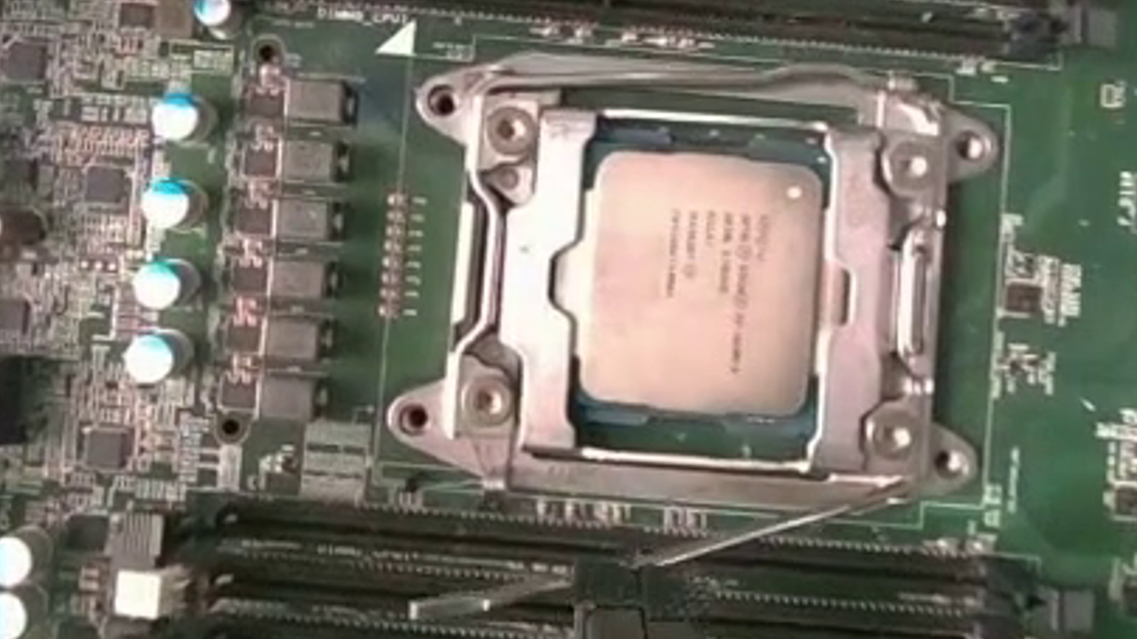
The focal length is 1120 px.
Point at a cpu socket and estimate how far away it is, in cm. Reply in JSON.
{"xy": [702, 254], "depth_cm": 19.1}
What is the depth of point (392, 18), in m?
0.200
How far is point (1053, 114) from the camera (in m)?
0.201
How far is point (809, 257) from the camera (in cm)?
19.1
